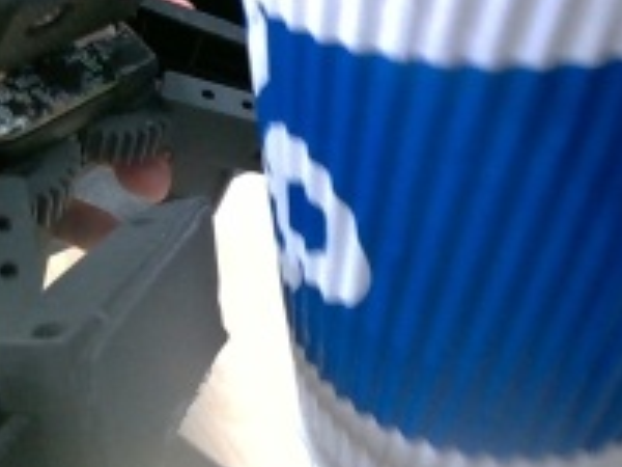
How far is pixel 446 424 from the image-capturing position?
2.45 inches

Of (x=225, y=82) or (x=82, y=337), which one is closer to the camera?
(x=82, y=337)

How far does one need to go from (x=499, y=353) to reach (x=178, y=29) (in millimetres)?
146

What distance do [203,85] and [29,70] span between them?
0.039m

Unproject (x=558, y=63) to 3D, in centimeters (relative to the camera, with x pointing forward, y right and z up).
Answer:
(4.5, 1.7, 1.2)

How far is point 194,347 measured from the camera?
86 mm

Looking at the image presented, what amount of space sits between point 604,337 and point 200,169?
14.0cm

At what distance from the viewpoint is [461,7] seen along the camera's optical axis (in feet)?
0.146

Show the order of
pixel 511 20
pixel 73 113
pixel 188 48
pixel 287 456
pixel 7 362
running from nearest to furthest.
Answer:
pixel 511 20
pixel 7 362
pixel 73 113
pixel 188 48
pixel 287 456

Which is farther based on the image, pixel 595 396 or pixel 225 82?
pixel 225 82

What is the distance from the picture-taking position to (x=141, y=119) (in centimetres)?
16.7

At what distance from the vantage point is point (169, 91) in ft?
0.552

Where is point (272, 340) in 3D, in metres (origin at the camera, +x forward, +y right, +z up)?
(0.497, -0.025, -0.075)

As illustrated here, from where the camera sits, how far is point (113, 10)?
15.0 cm

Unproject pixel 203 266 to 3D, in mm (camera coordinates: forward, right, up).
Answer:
(85, -12, -4)

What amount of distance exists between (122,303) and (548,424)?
4.2 centimetres

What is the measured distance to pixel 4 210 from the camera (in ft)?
0.458

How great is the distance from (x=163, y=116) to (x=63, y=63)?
2.4cm

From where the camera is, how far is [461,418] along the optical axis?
0.061 m

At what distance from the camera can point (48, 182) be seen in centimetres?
14.7

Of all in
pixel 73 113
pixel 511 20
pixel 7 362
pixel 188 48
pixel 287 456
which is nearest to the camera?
pixel 511 20

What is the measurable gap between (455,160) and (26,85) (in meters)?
0.123
